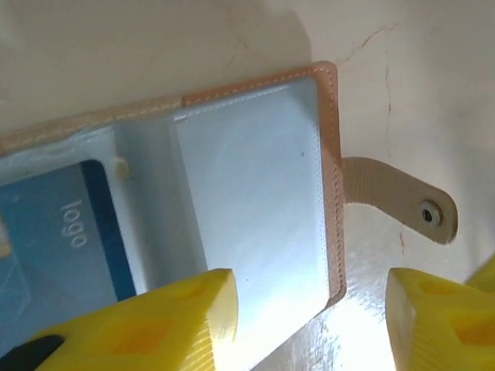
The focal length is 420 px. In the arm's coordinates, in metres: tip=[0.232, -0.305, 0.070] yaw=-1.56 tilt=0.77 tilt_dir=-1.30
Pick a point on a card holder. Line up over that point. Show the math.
Card holder: at (229, 176)
Going straight down, the gripper lands at: (215, 227)
Error right in the picture ≈ 0.006 m
Error up in the picture ≈ 0.014 m
Picture right, in the arm's axes = (cos(yaw), sin(yaw)) = (cos(-1.56), sin(-1.56)) = (0.011, -1.000)
Picture up, in the arm's axes = (-sin(yaw), cos(yaw)) = (1.000, 0.011)
Move = error right * picture right + error up * picture up = 0.006 * (0.011, -1.000) + 0.014 * (1.000, 0.011) = (0.014, -0.006) m
New position = tip + move = (0.232, -0.305) + (0.014, -0.006) = (0.246, -0.311) m
Length of the move = sqrt(0.014^2 + (-0.006)^2) = 0.015 m
Lined up already (within 0.02 m)? 0.015 < 0.02, so yes
